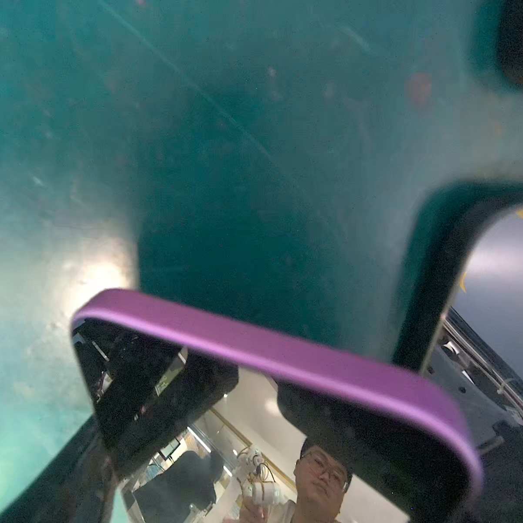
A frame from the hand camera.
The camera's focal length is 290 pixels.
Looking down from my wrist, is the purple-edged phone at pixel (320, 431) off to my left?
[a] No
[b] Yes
a
